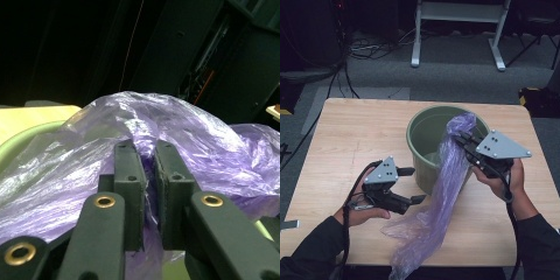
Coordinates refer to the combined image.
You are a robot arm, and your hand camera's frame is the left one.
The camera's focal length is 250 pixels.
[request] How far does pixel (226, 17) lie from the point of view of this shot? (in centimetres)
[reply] 179.6 cm
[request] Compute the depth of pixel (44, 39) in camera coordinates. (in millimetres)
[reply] 1281 mm
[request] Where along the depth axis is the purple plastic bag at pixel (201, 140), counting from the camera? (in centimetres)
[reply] 11.9 cm
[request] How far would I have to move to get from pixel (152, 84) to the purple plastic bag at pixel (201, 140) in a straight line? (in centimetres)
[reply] 153.3 cm
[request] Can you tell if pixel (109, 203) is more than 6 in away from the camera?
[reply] nope
